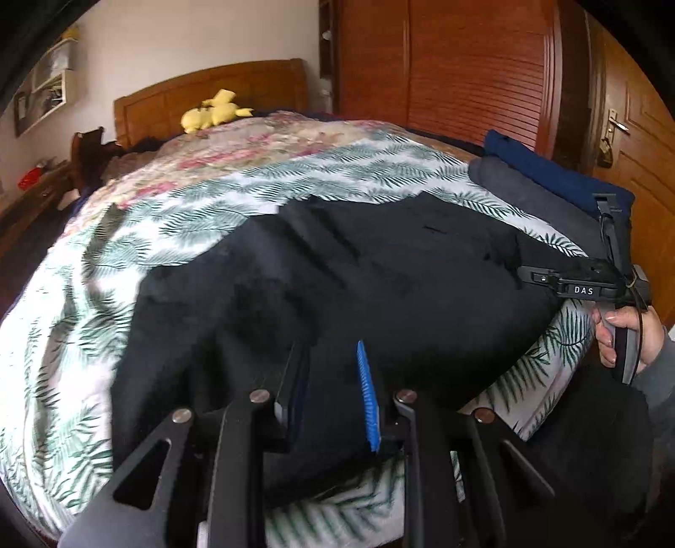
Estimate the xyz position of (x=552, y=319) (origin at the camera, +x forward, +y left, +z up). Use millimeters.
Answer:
(206, -235, -42)

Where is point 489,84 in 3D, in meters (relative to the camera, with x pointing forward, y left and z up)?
(0.587, -0.538, 0.685)

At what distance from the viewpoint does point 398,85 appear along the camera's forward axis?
0.97 metres

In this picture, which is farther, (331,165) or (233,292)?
(331,165)

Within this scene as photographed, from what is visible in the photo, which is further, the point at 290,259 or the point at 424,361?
the point at 290,259

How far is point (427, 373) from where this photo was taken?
0.15 metres

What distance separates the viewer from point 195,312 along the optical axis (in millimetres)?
191

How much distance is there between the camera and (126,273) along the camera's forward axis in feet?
0.99

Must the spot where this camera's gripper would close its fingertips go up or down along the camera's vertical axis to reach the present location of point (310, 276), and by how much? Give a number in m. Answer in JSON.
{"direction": "up", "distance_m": 0.039}

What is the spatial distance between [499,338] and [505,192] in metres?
0.39

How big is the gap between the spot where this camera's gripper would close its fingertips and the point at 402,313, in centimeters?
7.9

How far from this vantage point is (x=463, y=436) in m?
0.06

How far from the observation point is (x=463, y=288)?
0.673 ft

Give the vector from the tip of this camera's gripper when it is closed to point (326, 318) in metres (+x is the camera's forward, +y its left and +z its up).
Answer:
(0.058, 0.006, 0.007)

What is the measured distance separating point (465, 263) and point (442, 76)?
1002 millimetres

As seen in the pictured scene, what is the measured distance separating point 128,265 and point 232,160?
587 millimetres

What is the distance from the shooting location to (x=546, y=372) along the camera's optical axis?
17.9 centimetres

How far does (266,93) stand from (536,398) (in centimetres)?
207.3

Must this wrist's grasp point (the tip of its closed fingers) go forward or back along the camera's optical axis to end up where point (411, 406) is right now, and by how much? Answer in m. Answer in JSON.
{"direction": "back", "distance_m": 0.059}

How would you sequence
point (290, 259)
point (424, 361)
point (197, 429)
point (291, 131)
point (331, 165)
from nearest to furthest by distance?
1. point (197, 429)
2. point (424, 361)
3. point (290, 259)
4. point (331, 165)
5. point (291, 131)

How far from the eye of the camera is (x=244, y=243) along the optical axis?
277 millimetres

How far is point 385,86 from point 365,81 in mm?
197

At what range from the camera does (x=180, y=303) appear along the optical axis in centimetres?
20.7

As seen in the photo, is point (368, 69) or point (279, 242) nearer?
point (279, 242)

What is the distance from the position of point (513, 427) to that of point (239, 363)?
0.708 ft

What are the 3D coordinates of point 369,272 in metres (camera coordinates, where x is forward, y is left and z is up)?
(0.228, -0.031, 0.008)

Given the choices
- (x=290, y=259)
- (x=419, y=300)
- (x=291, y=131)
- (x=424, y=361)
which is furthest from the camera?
(x=291, y=131)
